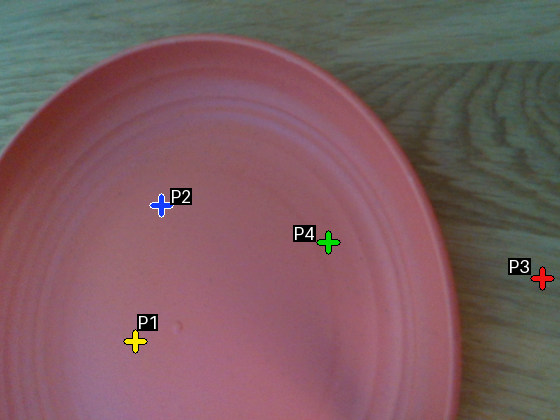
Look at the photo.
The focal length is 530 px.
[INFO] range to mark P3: 156 millimeters.
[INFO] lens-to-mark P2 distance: 207 millimeters.
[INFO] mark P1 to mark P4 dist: 85 millimeters.
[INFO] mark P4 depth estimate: 177 millimeters.
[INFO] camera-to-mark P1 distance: 203 millimeters.
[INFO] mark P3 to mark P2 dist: 135 millimeters.
